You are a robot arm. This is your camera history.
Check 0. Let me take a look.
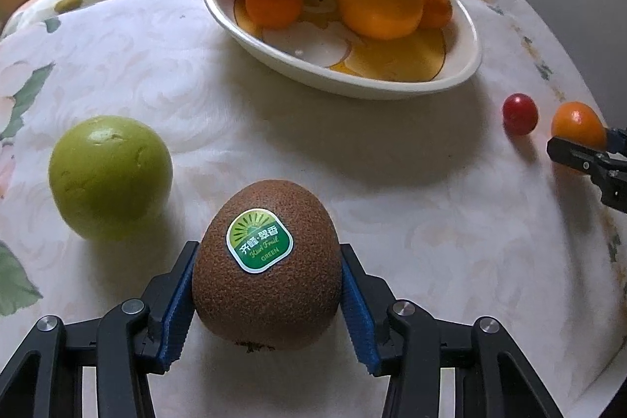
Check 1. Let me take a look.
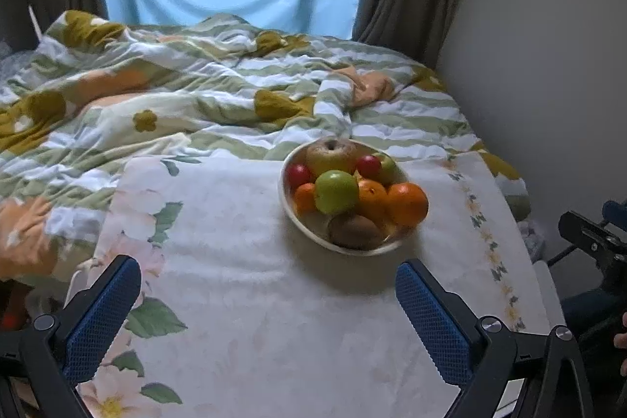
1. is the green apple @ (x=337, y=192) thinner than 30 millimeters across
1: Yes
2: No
2
